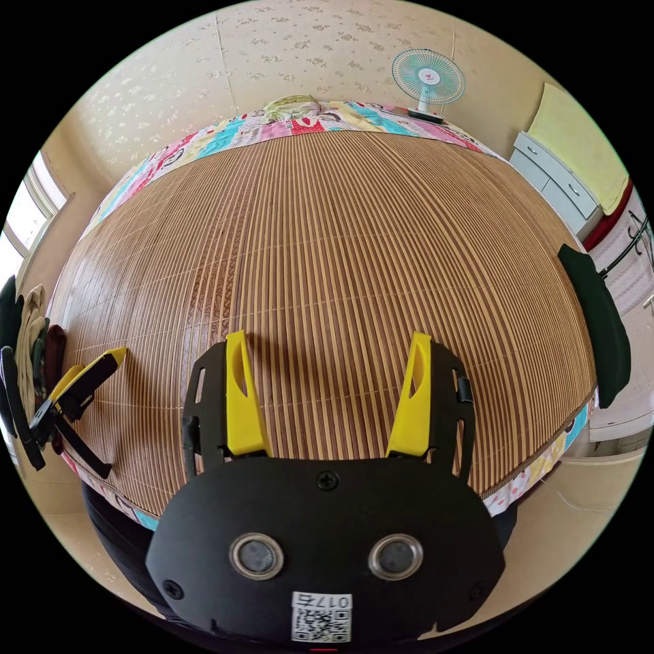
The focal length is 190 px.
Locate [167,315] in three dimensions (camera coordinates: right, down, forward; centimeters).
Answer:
(-17.5, -2.1, 16.8)

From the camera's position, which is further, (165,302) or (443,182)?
(443,182)

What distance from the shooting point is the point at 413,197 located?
0.728 ft

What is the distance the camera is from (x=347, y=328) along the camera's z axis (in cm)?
15.5

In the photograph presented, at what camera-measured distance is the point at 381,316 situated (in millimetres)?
158

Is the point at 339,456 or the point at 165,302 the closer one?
the point at 339,456

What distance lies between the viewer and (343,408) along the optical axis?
0.14m

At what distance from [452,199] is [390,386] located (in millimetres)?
318

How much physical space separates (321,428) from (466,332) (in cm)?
15.3

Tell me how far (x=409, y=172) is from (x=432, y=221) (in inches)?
6.23

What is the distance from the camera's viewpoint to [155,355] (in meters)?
0.15

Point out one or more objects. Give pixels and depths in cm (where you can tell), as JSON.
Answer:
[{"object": "mat", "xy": [340, 259], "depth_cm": 18.0}, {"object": "fan", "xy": [428, 74]}]

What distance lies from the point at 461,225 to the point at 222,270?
0.31 m

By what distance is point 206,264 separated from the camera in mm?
187

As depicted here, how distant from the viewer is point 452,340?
0.488 feet

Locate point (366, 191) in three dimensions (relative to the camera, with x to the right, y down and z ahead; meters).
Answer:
(0.058, -0.203, 0.225)

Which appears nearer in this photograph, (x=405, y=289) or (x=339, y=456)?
(x=339, y=456)

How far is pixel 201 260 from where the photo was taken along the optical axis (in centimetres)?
19.0
